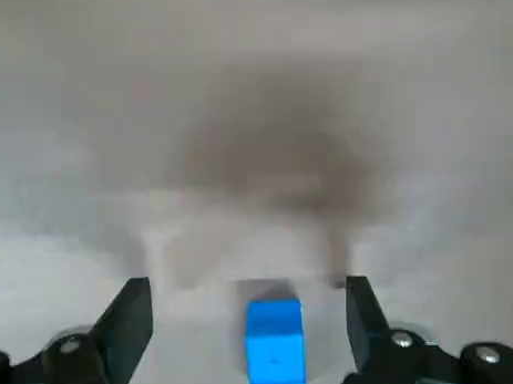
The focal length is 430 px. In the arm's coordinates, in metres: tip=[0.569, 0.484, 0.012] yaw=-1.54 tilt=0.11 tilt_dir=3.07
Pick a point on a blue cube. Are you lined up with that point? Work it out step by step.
Blue cube: at (276, 345)
Spot straight below the gripper: (252, 279)
Error right in the picture ≈ 0.010 m
Error up in the picture ≈ -0.011 m
Picture right, in the arm's axes = (cos(yaw), sin(yaw)) = (cos(-1.54), sin(-1.54)) = (0.031, -1.000)
Picture up, in the arm's axes = (-sin(yaw), cos(yaw)) = (1.000, 0.031)
Move = error right · picture right + error up · picture up = 0.010 · (0.031, -1.000) + (-0.011) · (1.000, 0.031) = (-0.011, -0.010) m
Goal = tip + move = (0.569, 0.484) + (-0.011, -0.010) = (0.558, 0.474) m
Length of the move = √((-0.011)² + (-0.010)²) = 0.015 m
Lined up (within 0.02 m)? 0.015 < 0.02, so yes
